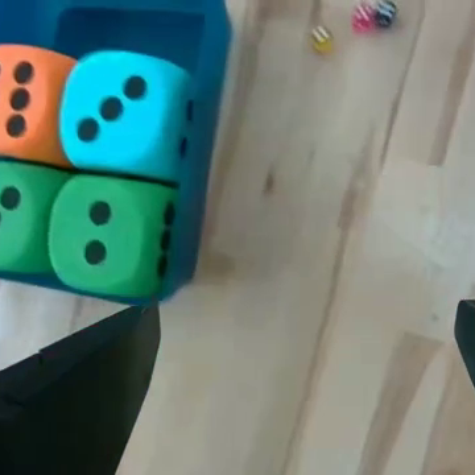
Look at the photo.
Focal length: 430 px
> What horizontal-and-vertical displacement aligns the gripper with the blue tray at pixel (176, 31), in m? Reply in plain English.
Aiming the tool tip at the blue tray without moving forward requires 0.09 metres left and 0.10 metres up.
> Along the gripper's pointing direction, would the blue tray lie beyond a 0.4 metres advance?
Nope.
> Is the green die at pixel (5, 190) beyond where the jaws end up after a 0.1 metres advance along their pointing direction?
Yep.
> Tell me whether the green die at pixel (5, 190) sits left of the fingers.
Yep.
